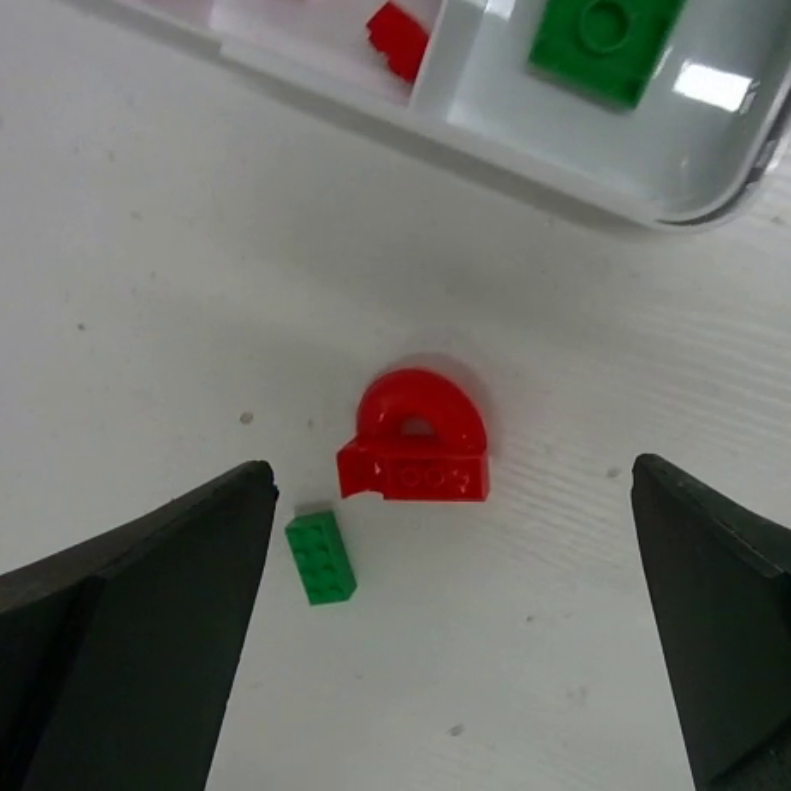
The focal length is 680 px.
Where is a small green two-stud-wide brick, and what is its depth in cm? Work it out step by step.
Location: (322, 559)
Opposite edges: (307, 514), (335, 602)
Span in pixels = sqrt((335 - 307)^2 + (602 - 514)^2) = 92 px
Real span ≈ 3.3 cm
Distance = focal length * real span / span in pixels = 680 * 3.3 / 92 = 24.4 cm
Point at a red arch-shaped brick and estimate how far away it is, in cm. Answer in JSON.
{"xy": [416, 435], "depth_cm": 22.1}
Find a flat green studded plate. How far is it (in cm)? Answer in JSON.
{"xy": [608, 19], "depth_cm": 16.7}
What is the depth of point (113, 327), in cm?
24.1
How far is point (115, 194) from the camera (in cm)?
22.7
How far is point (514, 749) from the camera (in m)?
0.26
